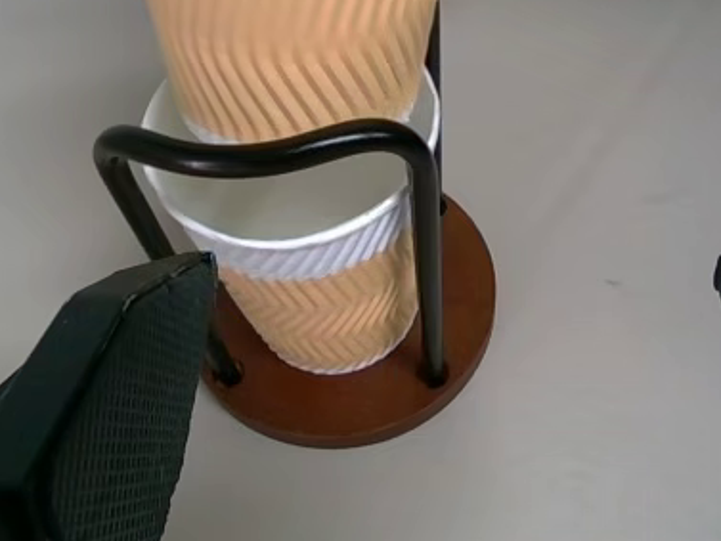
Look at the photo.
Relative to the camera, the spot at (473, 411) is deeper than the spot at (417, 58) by 8 cm.
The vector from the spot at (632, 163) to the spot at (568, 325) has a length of 7 cm.
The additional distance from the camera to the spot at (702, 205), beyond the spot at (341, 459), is 4 cm.
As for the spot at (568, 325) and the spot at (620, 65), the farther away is the spot at (620, 65).
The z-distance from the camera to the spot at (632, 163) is 27 cm.
